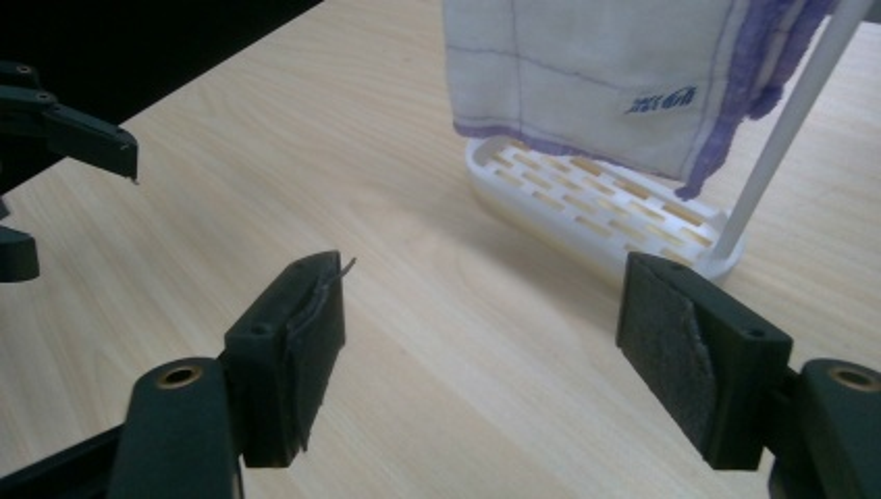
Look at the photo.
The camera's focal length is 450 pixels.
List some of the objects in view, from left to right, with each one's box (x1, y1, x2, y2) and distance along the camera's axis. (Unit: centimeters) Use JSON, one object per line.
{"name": "white towel", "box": [445, 0, 833, 200], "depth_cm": 16.2}
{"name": "white plastic rack", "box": [465, 0, 873, 285], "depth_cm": 25.6}

